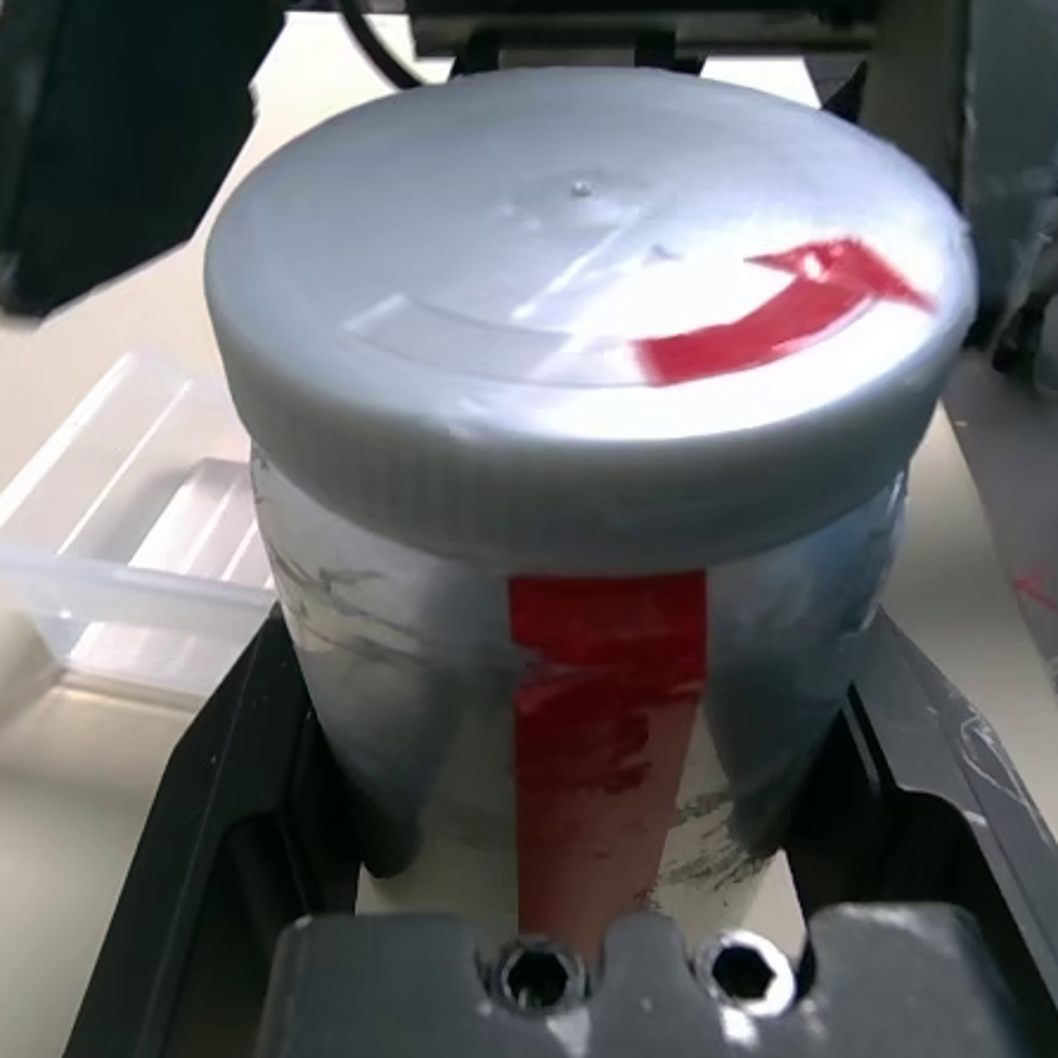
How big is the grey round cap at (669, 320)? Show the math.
Actual span: about 5.0 cm
Edge pixels: (214, 320), (969, 320)
Span in pixels = 969 - 214 = 755 px
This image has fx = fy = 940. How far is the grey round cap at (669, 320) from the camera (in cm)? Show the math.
Depth = focal length * actual span / span in pixels = 940 * 5.0 / 755 = 6.2 cm
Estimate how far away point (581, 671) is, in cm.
6.5
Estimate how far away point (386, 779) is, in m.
0.082
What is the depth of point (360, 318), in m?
0.061
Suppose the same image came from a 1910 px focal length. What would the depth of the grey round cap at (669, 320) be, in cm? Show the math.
Depth = focal length * actual span / span in pixels = 1910 * 5.0 / 755 = 12.6 cm
